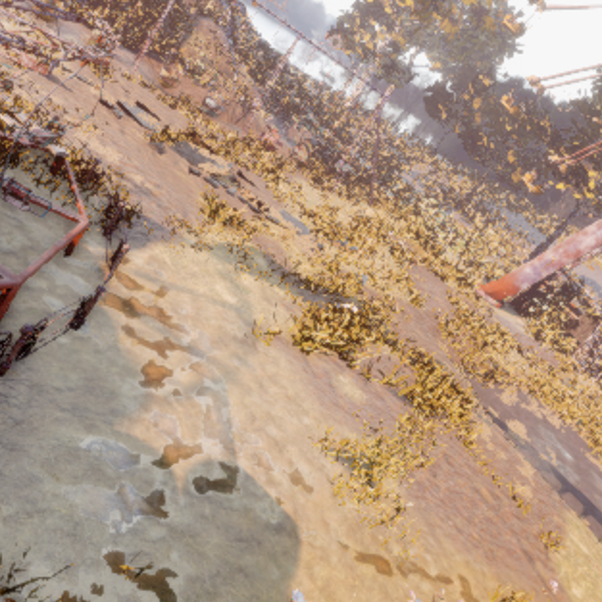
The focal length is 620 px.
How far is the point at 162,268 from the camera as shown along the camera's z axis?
591 inches

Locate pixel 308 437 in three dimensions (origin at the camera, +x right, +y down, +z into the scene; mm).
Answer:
(222, 2637, 12441)

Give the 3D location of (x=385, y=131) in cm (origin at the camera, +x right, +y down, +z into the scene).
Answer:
(978, -1931, 6768)

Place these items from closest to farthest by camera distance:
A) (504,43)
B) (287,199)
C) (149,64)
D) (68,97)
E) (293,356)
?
(293,356) < (68,97) < (287,199) < (149,64) < (504,43)

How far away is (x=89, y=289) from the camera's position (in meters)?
12.6

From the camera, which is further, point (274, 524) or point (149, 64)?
point (149, 64)

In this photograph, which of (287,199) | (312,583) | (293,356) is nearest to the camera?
(312,583)

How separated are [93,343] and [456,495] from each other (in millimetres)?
8585

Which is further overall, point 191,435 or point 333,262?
point 333,262

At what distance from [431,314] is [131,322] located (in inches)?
620

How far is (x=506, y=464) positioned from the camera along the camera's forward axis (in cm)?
1727

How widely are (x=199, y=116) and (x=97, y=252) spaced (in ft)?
56.8

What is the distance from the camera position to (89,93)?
23191mm

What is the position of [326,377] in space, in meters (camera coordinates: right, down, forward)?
(0.68, 1.80, 15.10)

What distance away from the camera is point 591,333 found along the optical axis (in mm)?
35560

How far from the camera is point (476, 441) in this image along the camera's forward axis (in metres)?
17.3

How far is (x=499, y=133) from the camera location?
57506 mm

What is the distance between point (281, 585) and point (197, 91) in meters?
31.3

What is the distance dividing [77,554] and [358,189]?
1368 inches

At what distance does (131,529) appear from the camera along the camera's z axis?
28.4ft

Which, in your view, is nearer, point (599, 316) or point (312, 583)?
point (312, 583)

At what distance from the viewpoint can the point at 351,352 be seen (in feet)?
52.2

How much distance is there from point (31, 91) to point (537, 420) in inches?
833
